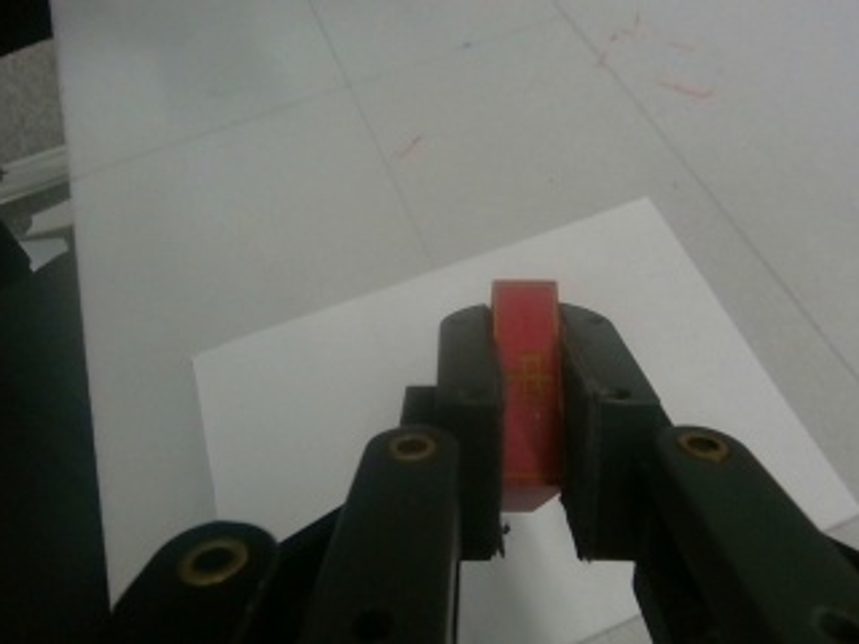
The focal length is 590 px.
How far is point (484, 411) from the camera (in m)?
0.077
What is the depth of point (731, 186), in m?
0.189
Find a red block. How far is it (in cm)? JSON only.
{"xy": [527, 317], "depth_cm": 9.7}
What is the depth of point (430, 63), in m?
0.225
